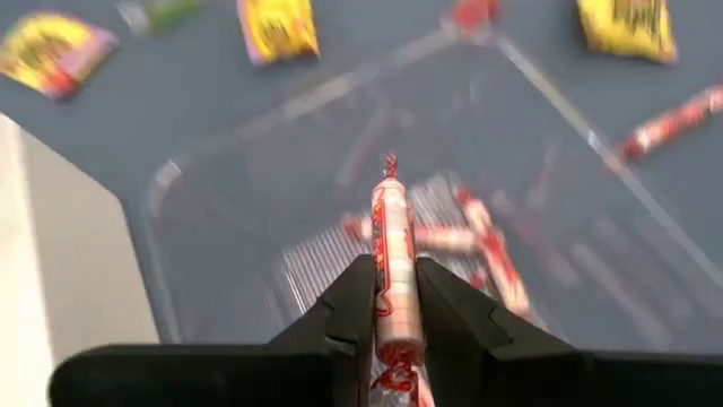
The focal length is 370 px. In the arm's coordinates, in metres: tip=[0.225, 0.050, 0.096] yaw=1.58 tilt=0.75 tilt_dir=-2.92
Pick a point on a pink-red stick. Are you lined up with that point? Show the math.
Pink-red stick: pixel (389, 244)
Going straight down, the gripper lands at: (399, 267)
Gap right in the picture ≈ -0.002 m
Gap up in the picture ≈ 0.006 m
Picture right, in the arm's axes = (cos(yaw), sin(yaw)) = (cos(1.58), sin(1.58)) = (-0.009, 1.000)
Picture up, in the arm's axes = (-sin(yaw), cos(yaw)) = (-1.000, -0.009)
Move = gap right × picture right + gap up × picture up = -0.002 × (-0.009, 1.000) + 0.006 × (-1.000, -0.009) = (-0.006, -0.002) m
New position = tip + move = (0.225, 0.050) + (-0.006, -0.002) = (0.219, 0.048) m
Distance to move = √((-0.006)² + (-0.002)²) = 0.006 m
Lined up (within 0.02 m)? 0.006 < 0.02, so yes
